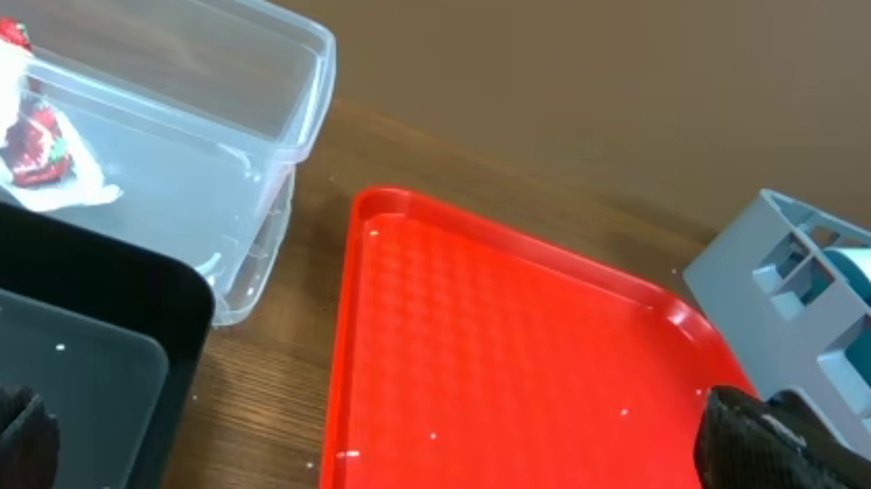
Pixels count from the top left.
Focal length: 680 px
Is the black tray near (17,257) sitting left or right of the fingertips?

left

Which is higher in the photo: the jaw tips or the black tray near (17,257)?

the black tray near (17,257)

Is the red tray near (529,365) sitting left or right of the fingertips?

right

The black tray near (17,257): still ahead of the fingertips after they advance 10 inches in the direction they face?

no

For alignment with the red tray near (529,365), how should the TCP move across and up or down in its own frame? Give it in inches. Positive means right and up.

(3.6, -7.9)

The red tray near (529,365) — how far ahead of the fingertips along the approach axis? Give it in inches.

9.5

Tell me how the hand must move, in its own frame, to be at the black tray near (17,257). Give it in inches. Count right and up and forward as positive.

(-6.1, -3.3, 6.8)

